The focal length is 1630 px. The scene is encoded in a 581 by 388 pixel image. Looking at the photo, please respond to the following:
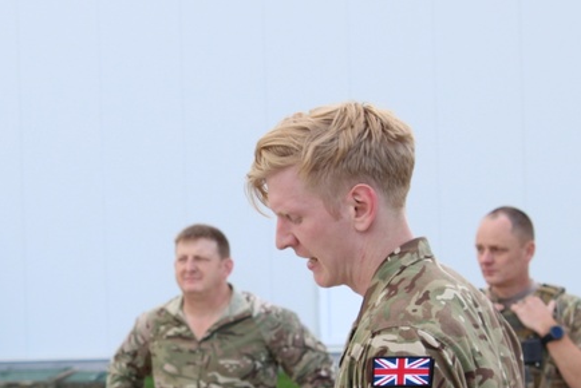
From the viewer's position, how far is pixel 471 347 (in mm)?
2882

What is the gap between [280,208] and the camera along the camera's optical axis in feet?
9.86

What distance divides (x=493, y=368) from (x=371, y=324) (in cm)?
23

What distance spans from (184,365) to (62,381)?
16439 millimetres

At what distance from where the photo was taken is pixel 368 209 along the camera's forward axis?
2973 millimetres

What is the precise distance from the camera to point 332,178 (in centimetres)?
295

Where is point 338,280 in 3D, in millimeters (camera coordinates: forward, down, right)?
(3077, 163, 90)

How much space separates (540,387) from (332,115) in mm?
3847

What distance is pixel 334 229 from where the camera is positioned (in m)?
2.99

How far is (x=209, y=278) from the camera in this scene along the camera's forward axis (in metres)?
7.02

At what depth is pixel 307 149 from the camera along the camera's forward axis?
2.94m

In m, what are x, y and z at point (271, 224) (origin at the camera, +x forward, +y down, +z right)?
(24.45, 0.45, -0.29)

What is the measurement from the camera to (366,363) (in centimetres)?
285

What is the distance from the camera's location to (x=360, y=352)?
113 inches

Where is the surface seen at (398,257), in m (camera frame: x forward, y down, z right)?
(3.01, 0.12, 0.20)

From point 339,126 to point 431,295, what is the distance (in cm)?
34

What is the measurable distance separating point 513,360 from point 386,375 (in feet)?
1.32
